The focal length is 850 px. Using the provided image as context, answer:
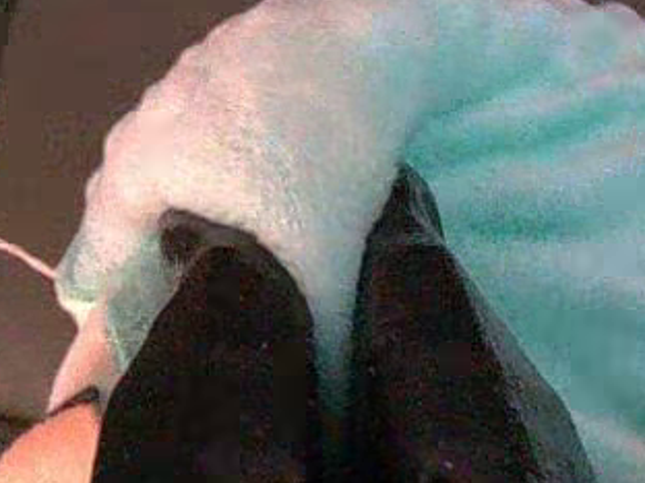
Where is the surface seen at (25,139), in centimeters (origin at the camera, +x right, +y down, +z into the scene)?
(-15.3, -5.2, 41.9)

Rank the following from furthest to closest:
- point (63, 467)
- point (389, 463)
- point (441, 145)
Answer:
1. point (441, 145)
2. point (63, 467)
3. point (389, 463)

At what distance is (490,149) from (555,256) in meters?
0.02

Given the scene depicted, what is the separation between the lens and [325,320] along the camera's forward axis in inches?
2.91

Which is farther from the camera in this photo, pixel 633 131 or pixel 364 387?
pixel 633 131

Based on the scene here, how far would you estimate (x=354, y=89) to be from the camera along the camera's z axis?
0.09 meters

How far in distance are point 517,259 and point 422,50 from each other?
0.03 meters

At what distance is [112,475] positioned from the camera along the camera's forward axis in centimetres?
6.2

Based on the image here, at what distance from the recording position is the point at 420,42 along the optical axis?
4.08 inches

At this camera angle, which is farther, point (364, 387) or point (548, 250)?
point (548, 250)

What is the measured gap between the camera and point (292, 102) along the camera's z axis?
8.6cm

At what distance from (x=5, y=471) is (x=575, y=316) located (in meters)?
0.07

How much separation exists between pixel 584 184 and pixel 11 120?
1.218ft

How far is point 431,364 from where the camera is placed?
0.07 meters

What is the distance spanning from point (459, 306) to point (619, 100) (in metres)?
0.07

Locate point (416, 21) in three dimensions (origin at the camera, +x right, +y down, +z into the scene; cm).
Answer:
(1.2, -2.8, 10.5)

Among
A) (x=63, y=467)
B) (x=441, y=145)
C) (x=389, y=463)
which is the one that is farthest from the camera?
(x=441, y=145)

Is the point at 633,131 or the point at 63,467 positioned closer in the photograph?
the point at 63,467

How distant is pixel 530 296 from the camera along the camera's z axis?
111 mm

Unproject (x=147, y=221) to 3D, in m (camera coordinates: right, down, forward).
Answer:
(-0.019, -0.002, 0.091)

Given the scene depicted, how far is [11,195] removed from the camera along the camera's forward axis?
402 millimetres

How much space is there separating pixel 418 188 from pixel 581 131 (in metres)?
0.04

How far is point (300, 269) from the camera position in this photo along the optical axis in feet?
0.25
